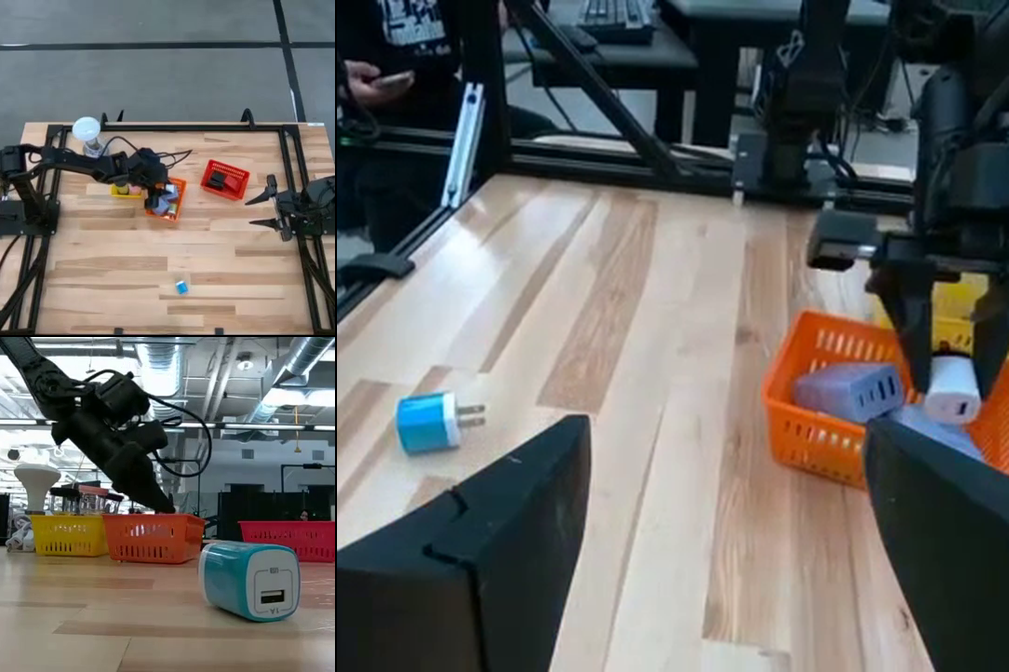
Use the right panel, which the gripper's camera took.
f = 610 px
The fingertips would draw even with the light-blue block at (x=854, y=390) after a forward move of 25.0 cm.
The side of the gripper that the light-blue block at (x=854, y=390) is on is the right.
